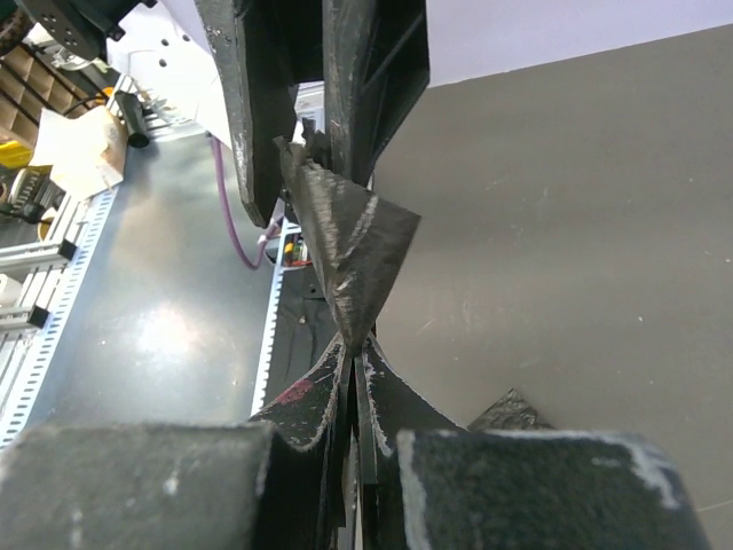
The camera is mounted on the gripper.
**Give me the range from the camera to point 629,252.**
About 0.47 m.

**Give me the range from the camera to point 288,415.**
About 0.08 m.

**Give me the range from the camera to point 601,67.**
About 0.61 m.

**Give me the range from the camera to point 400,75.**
About 0.16 m.

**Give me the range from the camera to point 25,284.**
About 0.72 m.

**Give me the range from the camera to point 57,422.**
About 0.58 m.

